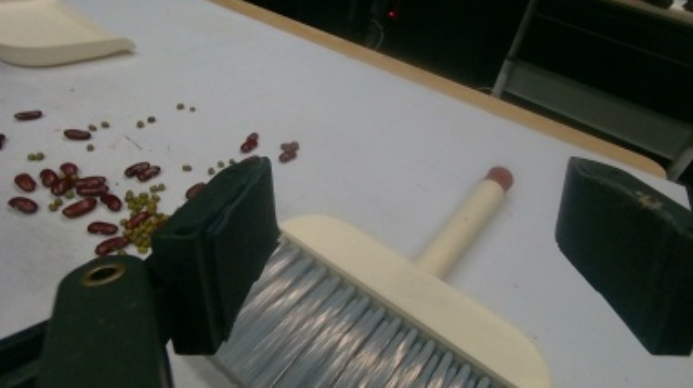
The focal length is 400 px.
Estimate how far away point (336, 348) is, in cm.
18.8
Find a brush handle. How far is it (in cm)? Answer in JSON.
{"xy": [444, 250], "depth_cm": 25.7}
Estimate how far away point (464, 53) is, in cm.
177.8
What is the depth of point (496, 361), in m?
0.189
